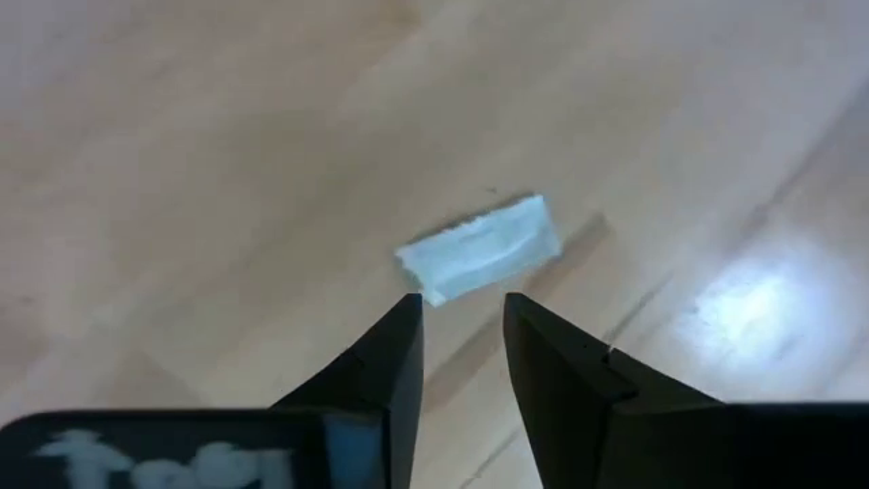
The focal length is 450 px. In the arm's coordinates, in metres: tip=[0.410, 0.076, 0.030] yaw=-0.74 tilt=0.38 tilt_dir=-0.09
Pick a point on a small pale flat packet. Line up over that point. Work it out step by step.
Small pale flat packet: pixel (478, 247)
Going straight down, the gripper lands at: (429, 283)
Offset right in the image ≈ 0.018 m
Offset up in the image ≈ 0.012 m
Image right, in the arm's axes = (cos(yaw), sin(yaw)) = (cos(-0.74), sin(-0.74)) = (0.738, -0.674)
Image up, in the arm's axes = (-sin(yaw), cos(yaw)) = (0.674, 0.738)
Move = offset right × image right + offset up × image up = 0.018 × (0.738, -0.674) + 0.012 × (0.674, 0.738) = (0.021, -0.003) m
Goal = tip + move = (0.410, 0.076) + (0.021, -0.003) = (0.431, 0.073) m
Distance to move = √(0.021² + (-0.003)²) = 0.021 m
Lined up before the move (within 0.02 m)? 0.021 ≥ 0.02, so no
